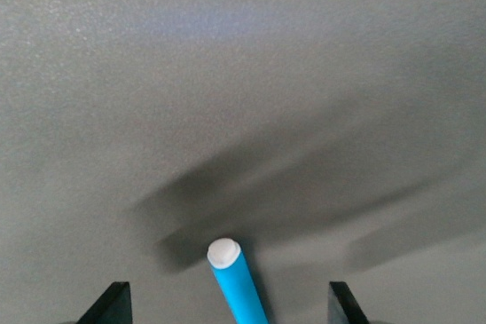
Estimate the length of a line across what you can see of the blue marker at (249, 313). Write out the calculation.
True size ≈ 1.4 cm
Endpoints: (235, 319), (262, 308)
Apparent size = √((262 - 235)² + (319 - 308)²) = 29 px
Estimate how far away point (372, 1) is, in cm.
10.3
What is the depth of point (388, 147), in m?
0.129
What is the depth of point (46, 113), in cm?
12.0
